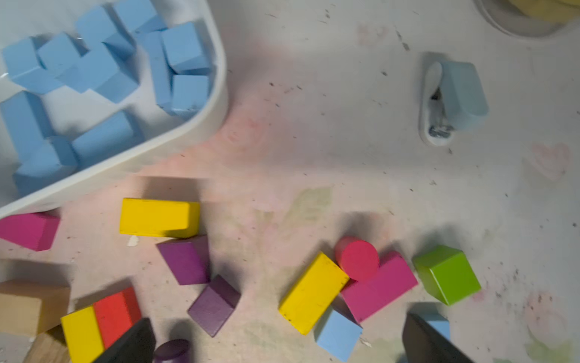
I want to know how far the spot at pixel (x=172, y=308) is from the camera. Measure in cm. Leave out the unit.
22.4
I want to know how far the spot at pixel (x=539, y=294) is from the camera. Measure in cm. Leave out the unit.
23.7
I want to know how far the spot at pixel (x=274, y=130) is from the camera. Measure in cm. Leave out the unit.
24.2
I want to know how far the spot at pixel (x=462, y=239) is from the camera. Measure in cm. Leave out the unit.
23.9
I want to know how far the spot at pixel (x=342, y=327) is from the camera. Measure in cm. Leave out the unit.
21.4
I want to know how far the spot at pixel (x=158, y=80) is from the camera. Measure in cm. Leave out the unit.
21.4
